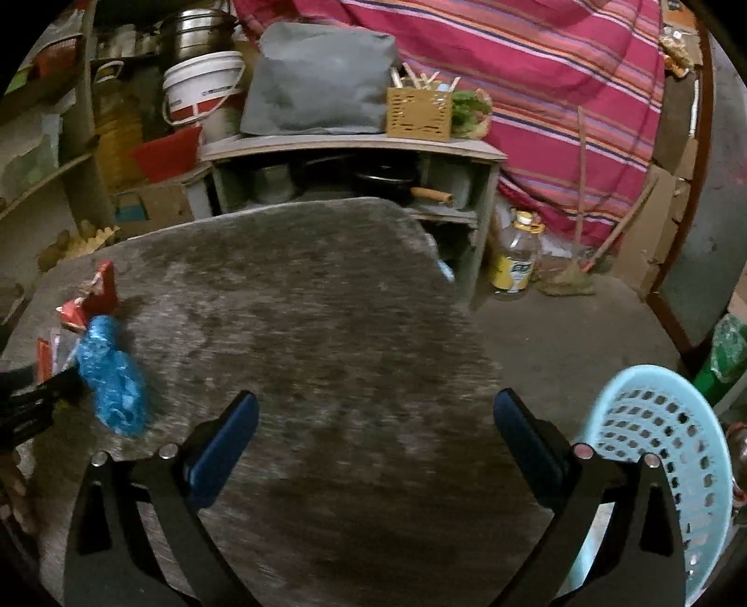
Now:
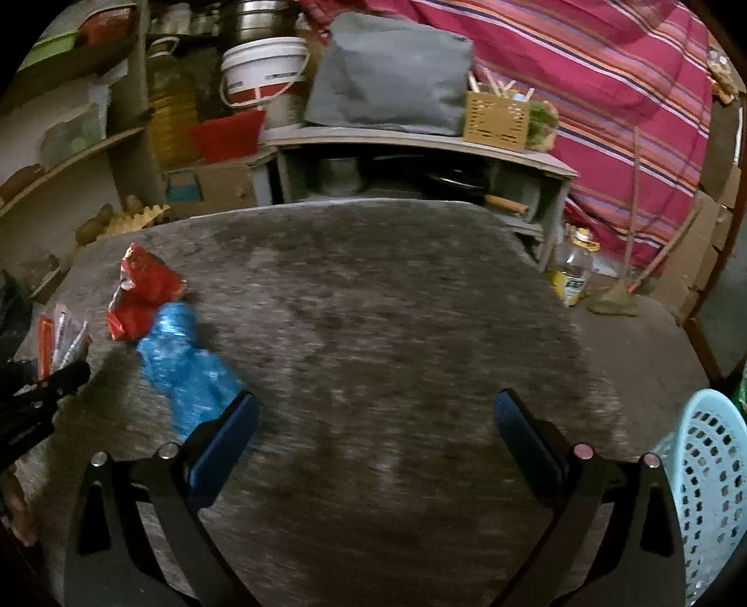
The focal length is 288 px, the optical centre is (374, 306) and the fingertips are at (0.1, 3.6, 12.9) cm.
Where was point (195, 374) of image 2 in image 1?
[112, 370]
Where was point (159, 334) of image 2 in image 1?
[89, 339]
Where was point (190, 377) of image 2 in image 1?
[107, 372]
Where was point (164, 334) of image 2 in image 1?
[92, 339]
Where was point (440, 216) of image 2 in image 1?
[333, 214]
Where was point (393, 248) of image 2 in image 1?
[283, 250]
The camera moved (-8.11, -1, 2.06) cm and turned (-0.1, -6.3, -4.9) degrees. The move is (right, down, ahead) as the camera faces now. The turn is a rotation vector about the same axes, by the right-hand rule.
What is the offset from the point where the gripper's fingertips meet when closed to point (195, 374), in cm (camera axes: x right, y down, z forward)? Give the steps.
In image 1: (112, 370)
Lens distortion: too large to triangulate
Estimated depth ≈ 14.8 cm
Right of the camera ≈ -11.0 cm
Down from the camera ≈ 4.1 cm
From the fingertips = (right, down, depth) − fingertips = (-11.0, 4.1, 14.8) − (0.1, 3.6, 12.9) = (-11.1, 0.5, 1.9) cm
Between the fingers? no
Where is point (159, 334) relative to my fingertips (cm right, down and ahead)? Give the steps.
In image 1: (89, 339)
Lens distortion: large, but it mostly cancels out here
Without the rotation = (89, 339) rotated by (0.1, 6.3, 4.9) degrees = (144, 315)
Shift in y = 315 − 334 = -19 px
Pixels from centre = 315 − 306 = 9 px
Depth = (focal length × move down − pixels from centre × move ahead) / shift = (288 × (-1) − 9 × 2.06) / (-19) = (-288 − 18.54) / (-19) = -306.54 / (-19) = 16.1 cm
Right of the camera ≈ -15.2 cm
Down from the camera ≈ 1.9 cm
From the fingertips = (right, down, depth) − fingertips = (-15.2, 1.9, 16.1) − (0.1, 3.6, 12.9) = (-15.3, -1.7, 3.2) cm
Between the fingers? no
